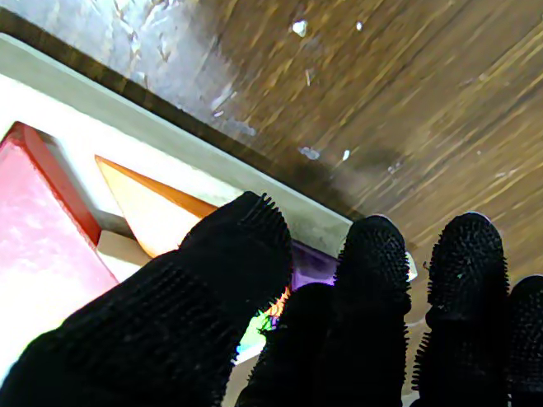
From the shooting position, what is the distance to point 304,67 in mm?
111

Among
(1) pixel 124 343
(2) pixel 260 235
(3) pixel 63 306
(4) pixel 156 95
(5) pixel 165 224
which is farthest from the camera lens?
(3) pixel 63 306

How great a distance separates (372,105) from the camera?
0.121 metres

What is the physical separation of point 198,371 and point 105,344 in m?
0.013

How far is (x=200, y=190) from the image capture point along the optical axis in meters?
0.130

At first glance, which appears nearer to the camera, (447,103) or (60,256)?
(447,103)

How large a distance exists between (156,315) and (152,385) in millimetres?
10

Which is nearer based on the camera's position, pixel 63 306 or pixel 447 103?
pixel 447 103

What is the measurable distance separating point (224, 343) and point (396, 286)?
45 mm

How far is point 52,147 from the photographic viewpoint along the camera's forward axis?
0.382 feet

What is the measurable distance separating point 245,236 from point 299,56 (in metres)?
0.049

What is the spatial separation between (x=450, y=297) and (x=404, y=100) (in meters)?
0.055

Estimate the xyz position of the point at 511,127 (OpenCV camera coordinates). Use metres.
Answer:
(0.073, -0.023, 0.129)

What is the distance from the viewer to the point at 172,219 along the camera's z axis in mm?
135

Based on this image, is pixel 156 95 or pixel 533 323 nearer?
pixel 533 323

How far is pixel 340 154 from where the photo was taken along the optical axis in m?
0.137

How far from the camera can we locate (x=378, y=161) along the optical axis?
0.140 m

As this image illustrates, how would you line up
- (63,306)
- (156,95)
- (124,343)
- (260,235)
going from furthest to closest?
(63,306) → (156,95) → (260,235) → (124,343)

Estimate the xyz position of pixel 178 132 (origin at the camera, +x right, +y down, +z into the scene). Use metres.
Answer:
(-0.024, -0.018, 0.124)

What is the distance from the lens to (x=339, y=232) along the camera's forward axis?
0.527 ft

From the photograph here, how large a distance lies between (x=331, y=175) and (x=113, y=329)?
9.4 cm

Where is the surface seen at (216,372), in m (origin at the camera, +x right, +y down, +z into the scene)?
(-0.008, 0.026, 0.069)

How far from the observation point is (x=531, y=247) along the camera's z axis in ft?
0.637
